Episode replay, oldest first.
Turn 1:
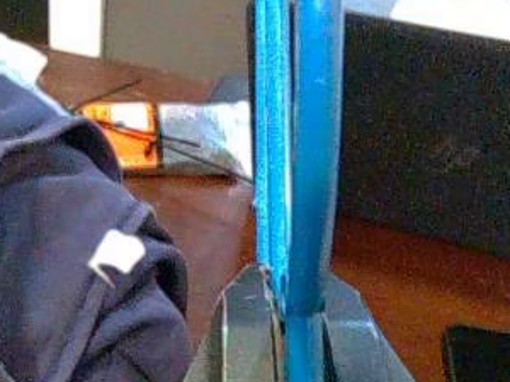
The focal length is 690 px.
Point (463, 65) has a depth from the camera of 0.378 m.
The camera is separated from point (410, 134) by 0.422 m.
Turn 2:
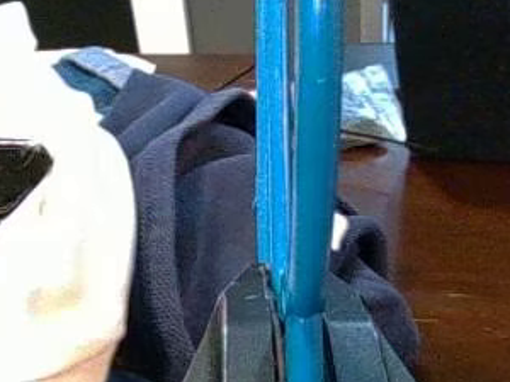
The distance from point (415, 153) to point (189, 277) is 0.298 m.
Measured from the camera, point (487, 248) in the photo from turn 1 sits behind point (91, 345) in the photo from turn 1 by 0.217 m.
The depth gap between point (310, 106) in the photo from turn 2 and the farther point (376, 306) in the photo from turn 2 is 0.211 m.
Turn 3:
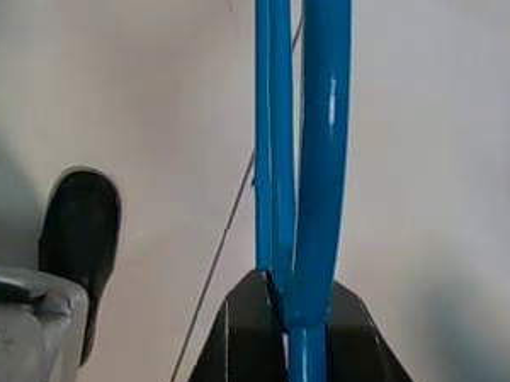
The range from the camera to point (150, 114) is 0.632 m.
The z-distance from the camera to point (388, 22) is 0.669 m.
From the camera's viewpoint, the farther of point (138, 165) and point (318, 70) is point (138, 165).
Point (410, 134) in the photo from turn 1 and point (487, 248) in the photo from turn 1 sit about 0.114 m from each other.
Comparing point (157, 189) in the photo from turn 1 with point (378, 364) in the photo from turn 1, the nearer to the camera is point (378, 364) in the photo from turn 1.
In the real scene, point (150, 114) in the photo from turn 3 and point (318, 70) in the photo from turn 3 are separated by 0.578 m, point to point.
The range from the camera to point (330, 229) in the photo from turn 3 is 0.069 m.
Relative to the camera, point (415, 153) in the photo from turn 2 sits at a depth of 0.480 m.
